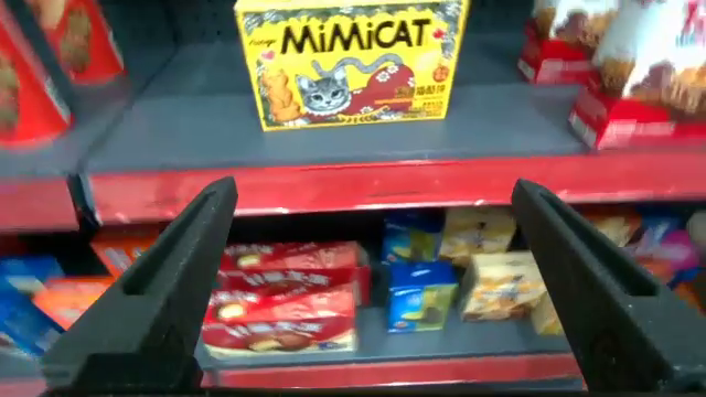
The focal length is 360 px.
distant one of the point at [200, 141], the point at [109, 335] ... the point at [200, 141]
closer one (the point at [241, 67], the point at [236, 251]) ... the point at [241, 67]
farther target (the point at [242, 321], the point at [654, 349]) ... the point at [242, 321]
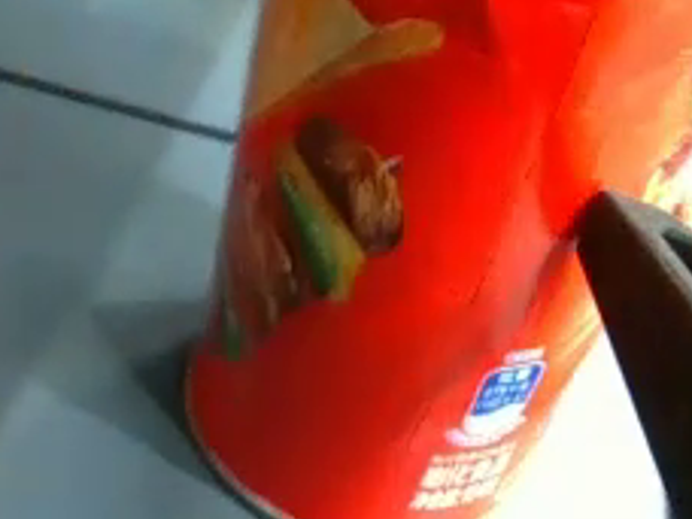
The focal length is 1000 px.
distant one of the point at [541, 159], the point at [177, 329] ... the point at [177, 329]
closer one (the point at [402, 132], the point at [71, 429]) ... the point at [402, 132]
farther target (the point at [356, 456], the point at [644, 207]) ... the point at [356, 456]
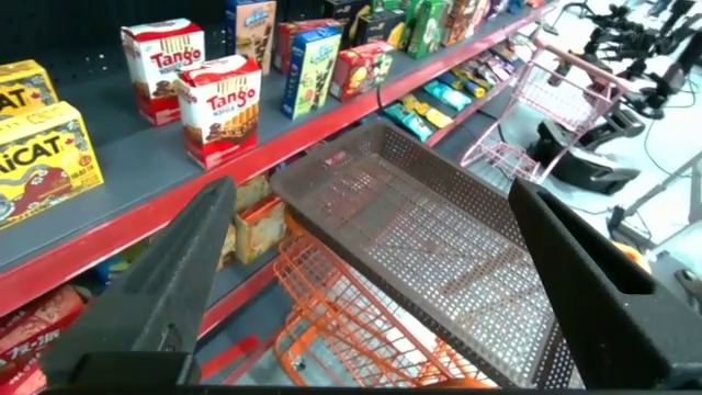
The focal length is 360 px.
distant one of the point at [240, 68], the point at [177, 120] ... the point at [177, 120]
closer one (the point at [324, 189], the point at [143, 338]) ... the point at [143, 338]
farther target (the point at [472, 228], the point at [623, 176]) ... the point at [623, 176]
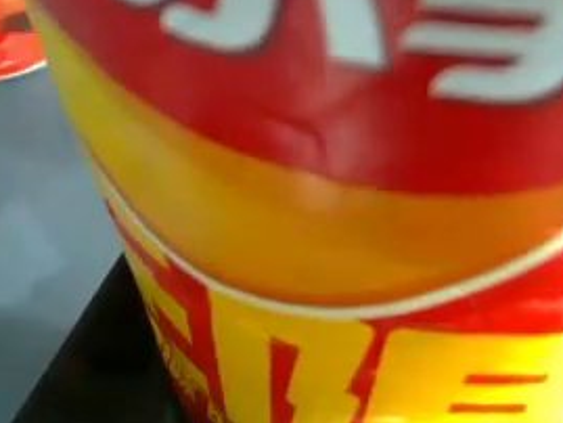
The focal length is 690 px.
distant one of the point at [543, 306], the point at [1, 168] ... the point at [1, 168]
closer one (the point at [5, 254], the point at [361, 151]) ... the point at [361, 151]
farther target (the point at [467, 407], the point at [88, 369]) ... the point at [88, 369]
